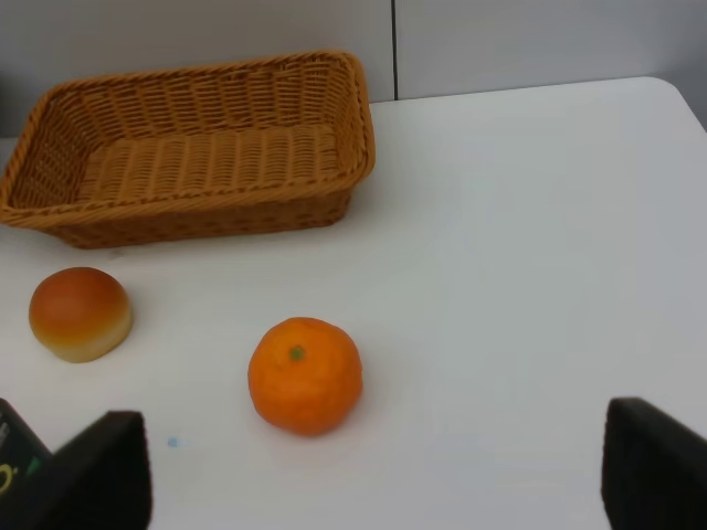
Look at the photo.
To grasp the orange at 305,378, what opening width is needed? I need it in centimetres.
Approximately 7.1 centimetres.

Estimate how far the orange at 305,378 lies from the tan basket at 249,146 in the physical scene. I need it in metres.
Estimated: 0.299 metres.

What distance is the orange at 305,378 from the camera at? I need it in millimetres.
Around 395 millimetres.

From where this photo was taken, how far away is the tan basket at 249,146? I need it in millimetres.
Somewhere near 624 millimetres.

